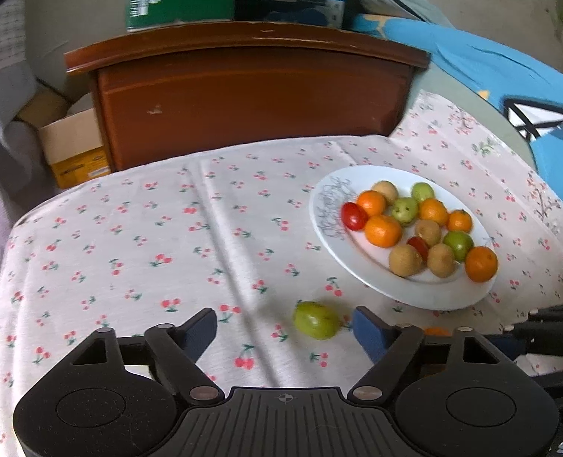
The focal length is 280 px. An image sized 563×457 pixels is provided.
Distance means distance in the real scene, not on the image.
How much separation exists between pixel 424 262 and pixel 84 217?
1.111 feet

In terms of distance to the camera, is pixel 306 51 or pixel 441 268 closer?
pixel 441 268

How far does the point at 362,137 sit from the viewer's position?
0.406 m

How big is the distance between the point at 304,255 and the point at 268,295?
1.97 inches

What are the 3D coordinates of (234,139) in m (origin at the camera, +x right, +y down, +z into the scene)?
(-0.062, -0.117, 0.349)

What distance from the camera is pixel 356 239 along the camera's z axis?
0.789 feet

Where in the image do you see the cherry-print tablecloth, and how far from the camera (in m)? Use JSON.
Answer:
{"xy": [137, 248], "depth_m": 0.222}

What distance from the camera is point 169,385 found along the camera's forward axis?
6.3cm

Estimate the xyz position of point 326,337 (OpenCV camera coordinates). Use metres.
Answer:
(0.029, 0.070, 0.169)

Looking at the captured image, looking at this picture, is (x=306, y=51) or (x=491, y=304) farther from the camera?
(x=306, y=51)

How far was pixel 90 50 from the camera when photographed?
19.1cm

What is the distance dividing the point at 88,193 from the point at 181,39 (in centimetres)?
19.9

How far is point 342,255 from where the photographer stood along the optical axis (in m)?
0.214

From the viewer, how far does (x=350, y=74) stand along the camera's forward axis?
0.338m

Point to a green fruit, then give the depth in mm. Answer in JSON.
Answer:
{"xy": [316, 320], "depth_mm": 168}

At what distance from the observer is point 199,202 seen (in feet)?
0.892

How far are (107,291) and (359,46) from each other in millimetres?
388

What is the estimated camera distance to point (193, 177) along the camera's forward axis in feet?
0.989

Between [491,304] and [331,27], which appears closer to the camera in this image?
[491,304]
